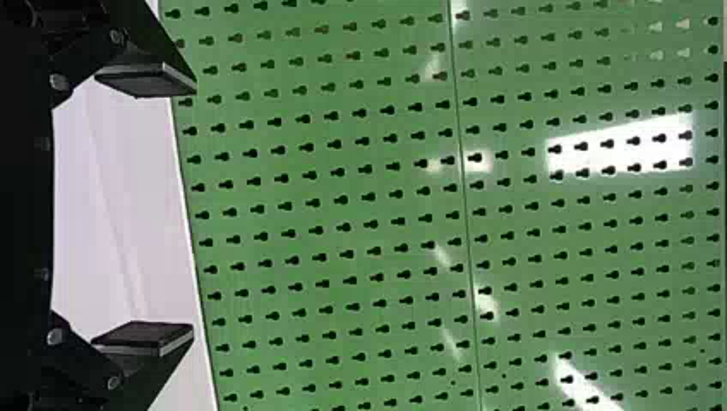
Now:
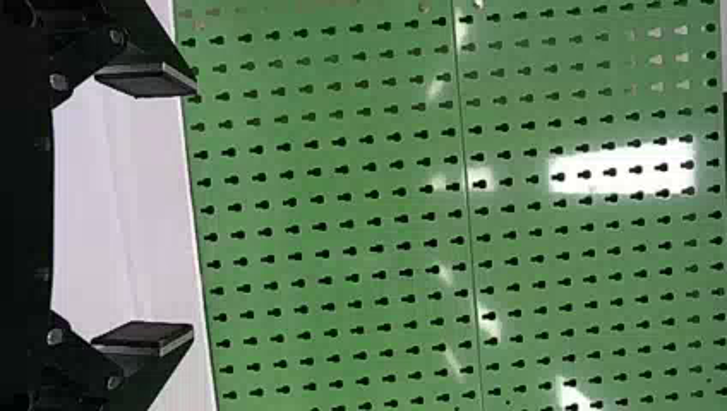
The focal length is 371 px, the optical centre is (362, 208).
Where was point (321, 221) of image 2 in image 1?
[314, 198]
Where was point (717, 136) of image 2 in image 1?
[717, 105]
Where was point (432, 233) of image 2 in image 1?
[428, 208]
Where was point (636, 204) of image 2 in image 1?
[634, 176]
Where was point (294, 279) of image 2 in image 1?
[287, 257]
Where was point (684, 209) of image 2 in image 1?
[682, 181]
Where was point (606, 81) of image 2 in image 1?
[604, 49]
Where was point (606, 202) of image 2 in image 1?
[603, 175]
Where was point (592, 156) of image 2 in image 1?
[589, 128]
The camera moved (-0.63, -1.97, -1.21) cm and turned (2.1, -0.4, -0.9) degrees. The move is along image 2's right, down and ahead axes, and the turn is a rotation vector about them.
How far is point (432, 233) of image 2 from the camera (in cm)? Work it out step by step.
Match in image 1: (428, 208)
Lens distortion: small
With the camera's turn undone = (428, 208) rotated by (-2.1, 0.4, 0.9) degrees = (431, 223)
Disparity in y = 223 − 233 = -10 px
Pixels from centre = 223 − 208 = 15 px
Depth = (focal length × move down − pixels from centre × move ahead) ÷ disparity = (371 × (-1.97) − 15 × (-1.21)) ÷ (-10) = (-730.87 − (-18.15)) ÷ (-10) = -712.72 ÷ (-10) = 71.3 cm
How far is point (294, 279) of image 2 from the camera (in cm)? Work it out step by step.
Match in image 1: (287, 257)
Lens distortion: small
With the camera's turn undone = (287, 257) rotated by (-2.1, 0.4, 0.9) degrees = (288, 270)
Disparity in y = 270 − 279 = -9 px, too small to triangulate
Depth ≈ 70.9 cm
